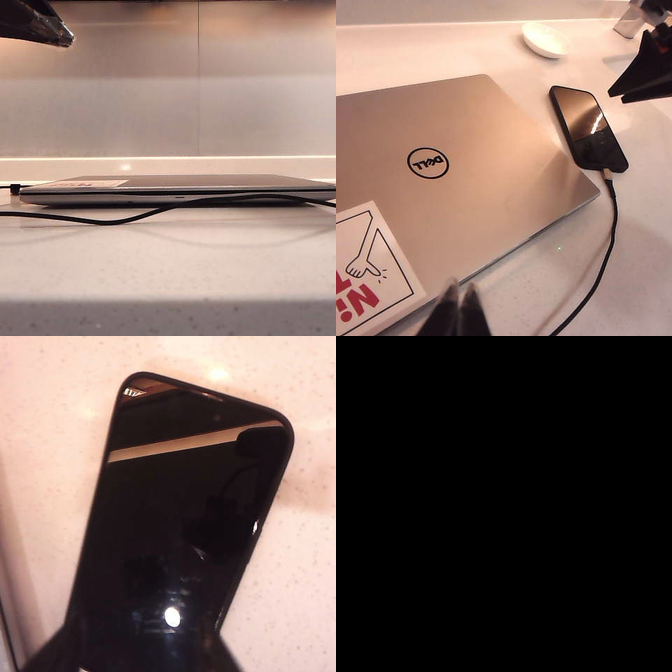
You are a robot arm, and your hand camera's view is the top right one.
What left-right shift would put the TCP in line with the closed silver Dell laptop at (417, 168), in inches? Use a full sentence.
The lateral shift required before the jaws line up with the closed silver Dell laptop at (417, 168) is 2.5 in to the left.
How far should the hand move laterally to line up with the phone at (588, 129), in inches? Use a full sentence.
The off-center distance of the phone at (588, 129) from the gripper centerline is 5.7 in to the right.
Along the gripper's axis, how far is the closed silver Dell laptop at (417, 168) ahead of the jaws, in inches? Use a full sentence.
Projected onto the approach axis, the distance from the fingertips to the closed silver Dell laptop at (417, 168) comes to 7.8 in.
Looking at this photo, what's the depth of the phone at (588, 129), in inches? Use a full sentence.
Relative to the camera, the phone at (588, 129) sits at a depth of 17.9 in.
